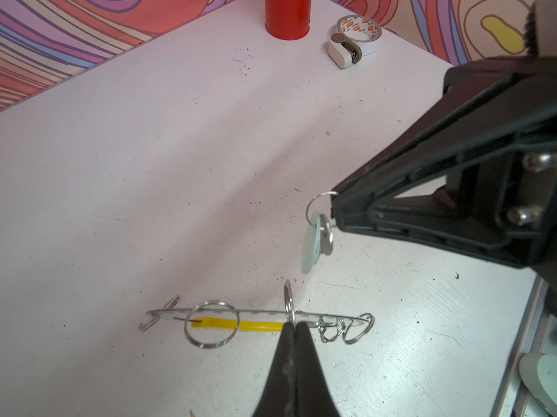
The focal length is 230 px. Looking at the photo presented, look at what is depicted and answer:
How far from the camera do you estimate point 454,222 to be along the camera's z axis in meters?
0.096

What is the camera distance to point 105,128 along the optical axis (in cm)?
36.8

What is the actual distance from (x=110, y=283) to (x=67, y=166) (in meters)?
0.179

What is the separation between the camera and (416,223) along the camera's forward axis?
3.71 inches

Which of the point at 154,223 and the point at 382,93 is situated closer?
the point at 154,223

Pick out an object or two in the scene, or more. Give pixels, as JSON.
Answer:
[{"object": "keyring", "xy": [289, 302]}, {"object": "keys", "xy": [326, 236]}]

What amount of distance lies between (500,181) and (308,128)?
0.309 m

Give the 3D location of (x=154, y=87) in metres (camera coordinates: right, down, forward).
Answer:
(-0.208, -0.193, 0.408)

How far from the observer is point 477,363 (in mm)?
233

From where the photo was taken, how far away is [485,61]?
100 mm

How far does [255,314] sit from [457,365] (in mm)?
216

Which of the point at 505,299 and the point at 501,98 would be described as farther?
the point at 505,299

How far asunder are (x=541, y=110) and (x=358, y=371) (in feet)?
0.813

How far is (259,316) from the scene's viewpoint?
255mm

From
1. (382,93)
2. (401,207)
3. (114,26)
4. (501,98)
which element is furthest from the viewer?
(114,26)

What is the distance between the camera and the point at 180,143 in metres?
0.356

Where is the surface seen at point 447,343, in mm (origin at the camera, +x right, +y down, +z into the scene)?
(183, 136, 241)

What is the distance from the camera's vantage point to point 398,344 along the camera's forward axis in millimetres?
242
